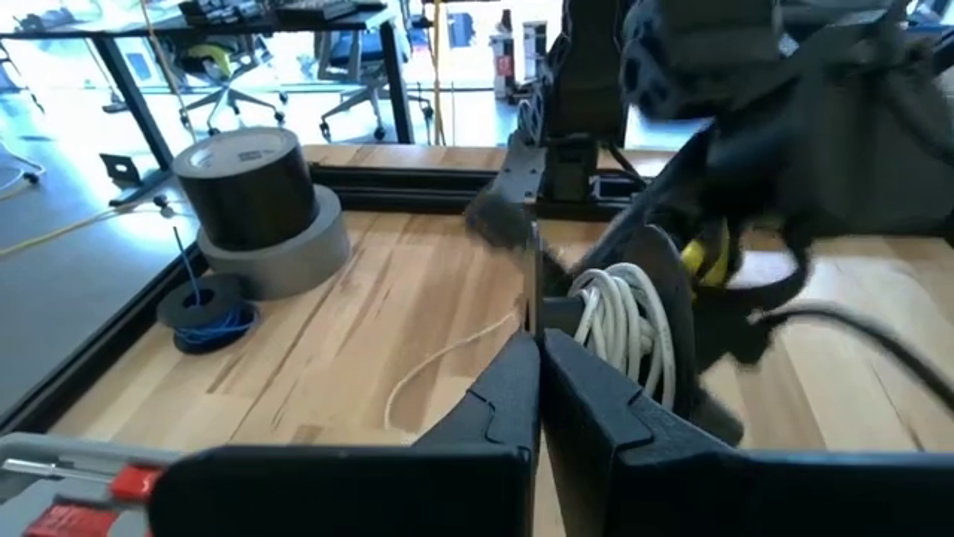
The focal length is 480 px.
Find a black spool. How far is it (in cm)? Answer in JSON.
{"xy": [243, 173], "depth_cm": 39.4}
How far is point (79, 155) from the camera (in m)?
2.939
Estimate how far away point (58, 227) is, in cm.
226.2
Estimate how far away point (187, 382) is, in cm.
38.3
